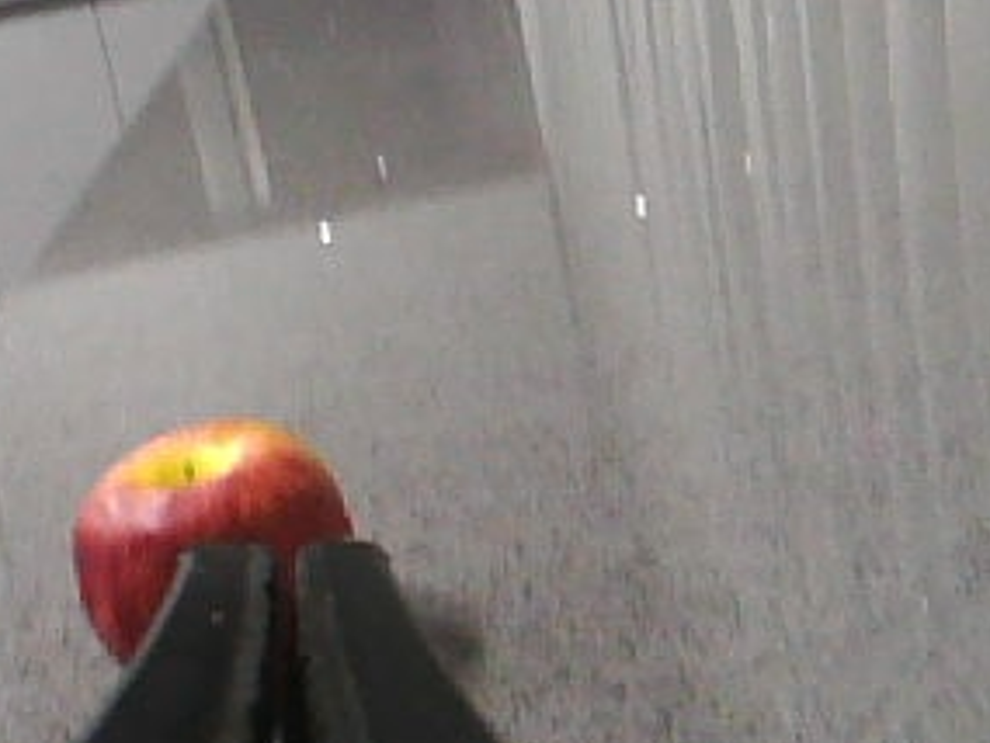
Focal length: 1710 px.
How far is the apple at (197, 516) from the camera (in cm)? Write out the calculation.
Actual size ≈ 6.7 cm
Edges: (78, 583), (314, 452)
Size in pixels = √((314 - 78)² + (583 - 452)²) = 270 px
Distance = focal length × actual size / size in pixels = 1710 × 6.7 / 270 = 42.4 cm
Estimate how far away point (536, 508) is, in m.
0.52
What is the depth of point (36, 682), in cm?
47.5
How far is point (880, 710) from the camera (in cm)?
37.7
